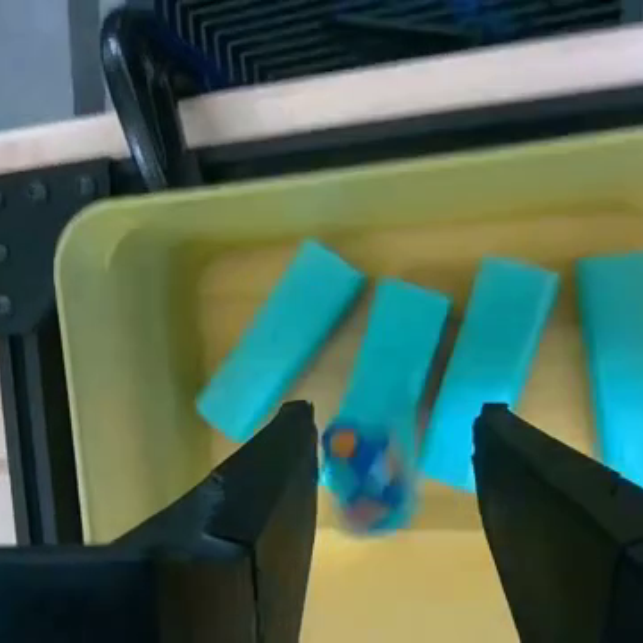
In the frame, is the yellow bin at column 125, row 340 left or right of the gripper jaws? left
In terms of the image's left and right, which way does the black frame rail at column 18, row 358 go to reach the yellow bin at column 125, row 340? right
